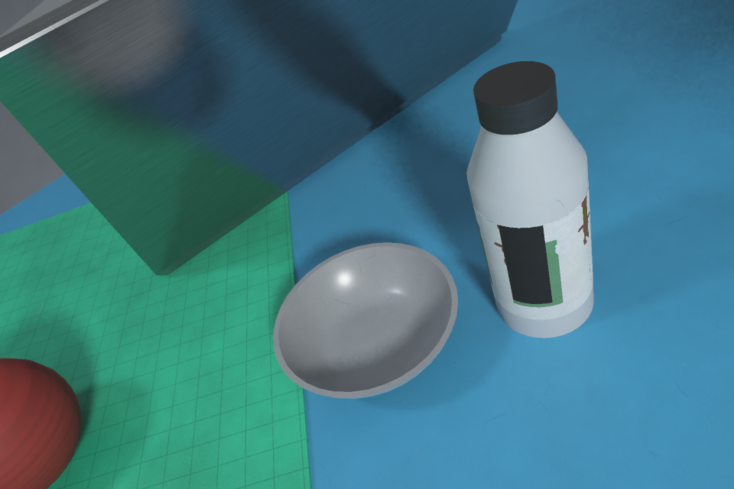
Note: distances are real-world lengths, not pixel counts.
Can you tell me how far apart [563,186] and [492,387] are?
0.348ft

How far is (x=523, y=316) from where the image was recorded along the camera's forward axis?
0.28 metres

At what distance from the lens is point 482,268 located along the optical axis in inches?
12.92

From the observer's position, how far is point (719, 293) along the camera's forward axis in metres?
0.27

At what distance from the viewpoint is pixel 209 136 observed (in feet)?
1.05

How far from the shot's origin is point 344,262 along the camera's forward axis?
1.087 feet

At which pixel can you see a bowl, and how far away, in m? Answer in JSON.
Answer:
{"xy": [365, 320], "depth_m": 0.321}

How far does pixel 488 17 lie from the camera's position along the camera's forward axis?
1.488 ft

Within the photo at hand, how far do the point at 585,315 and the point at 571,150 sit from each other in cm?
9.6

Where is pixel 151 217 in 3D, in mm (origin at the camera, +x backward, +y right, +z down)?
(-341, -129, -16)

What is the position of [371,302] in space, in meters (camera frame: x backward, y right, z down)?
(-0.330, 0.002, 0.033)

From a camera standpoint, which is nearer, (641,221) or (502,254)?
(502,254)

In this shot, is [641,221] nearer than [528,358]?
No

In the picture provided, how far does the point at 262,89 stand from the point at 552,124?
17.1 cm

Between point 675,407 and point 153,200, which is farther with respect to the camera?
point 153,200

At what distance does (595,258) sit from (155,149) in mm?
240

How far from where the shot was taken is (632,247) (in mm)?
307

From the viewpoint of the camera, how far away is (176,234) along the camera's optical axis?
1.232 feet
